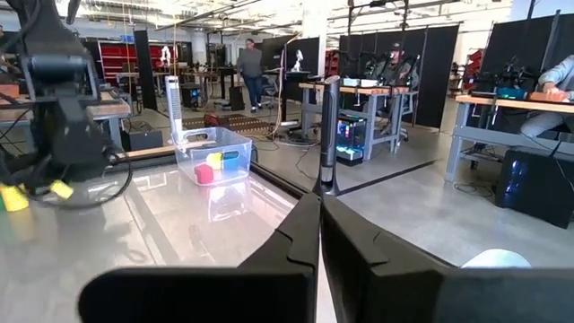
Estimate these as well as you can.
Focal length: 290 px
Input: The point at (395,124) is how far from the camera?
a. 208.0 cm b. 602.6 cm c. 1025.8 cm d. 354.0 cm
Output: d
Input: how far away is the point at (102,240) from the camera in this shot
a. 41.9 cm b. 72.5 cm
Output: a
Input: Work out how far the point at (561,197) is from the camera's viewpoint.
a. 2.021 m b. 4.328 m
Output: a
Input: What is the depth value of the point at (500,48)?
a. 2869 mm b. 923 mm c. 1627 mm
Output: a
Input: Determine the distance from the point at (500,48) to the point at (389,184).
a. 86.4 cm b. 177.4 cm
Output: b
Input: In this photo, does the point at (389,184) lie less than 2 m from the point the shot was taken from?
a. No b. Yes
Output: a
